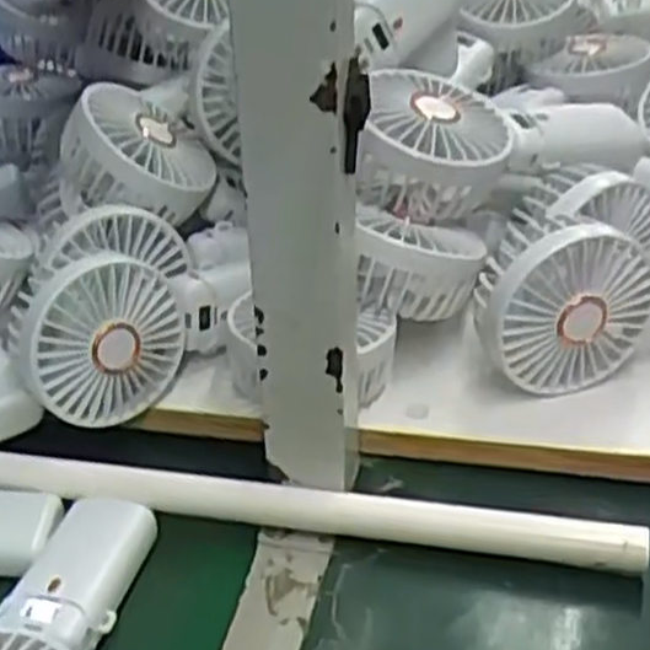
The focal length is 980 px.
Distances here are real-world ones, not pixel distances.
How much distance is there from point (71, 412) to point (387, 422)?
16.1 centimetres

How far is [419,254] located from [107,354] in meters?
0.162

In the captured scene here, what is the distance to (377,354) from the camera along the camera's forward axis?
0.491 m

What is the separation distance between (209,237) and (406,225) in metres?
0.122

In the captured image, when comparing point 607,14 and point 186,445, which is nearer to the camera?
point 186,445

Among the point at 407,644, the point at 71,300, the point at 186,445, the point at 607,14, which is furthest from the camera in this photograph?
the point at 607,14

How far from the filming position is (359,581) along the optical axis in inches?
17.17

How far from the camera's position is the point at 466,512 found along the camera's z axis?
17.56 inches

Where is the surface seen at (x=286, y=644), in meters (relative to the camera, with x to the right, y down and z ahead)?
(-0.016, 0.139, 0.412)

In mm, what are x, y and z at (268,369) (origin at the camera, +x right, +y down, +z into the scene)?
(-25, 20, 431)

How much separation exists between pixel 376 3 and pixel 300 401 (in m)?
0.262

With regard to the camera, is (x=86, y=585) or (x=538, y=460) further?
(x=538, y=460)

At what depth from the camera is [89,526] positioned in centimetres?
45.5

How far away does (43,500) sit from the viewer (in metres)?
0.471

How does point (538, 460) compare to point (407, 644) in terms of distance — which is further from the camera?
point (538, 460)

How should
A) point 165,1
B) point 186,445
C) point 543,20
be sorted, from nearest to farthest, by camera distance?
point 186,445
point 165,1
point 543,20

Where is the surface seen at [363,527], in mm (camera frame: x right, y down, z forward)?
(18, 96, 453)

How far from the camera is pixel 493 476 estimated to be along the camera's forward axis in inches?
19.59

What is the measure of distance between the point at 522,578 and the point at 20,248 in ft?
1.023

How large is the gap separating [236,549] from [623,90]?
44.8cm

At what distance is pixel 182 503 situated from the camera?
465 mm

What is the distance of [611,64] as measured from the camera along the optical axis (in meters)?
0.709

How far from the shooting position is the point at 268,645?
41.2 cm
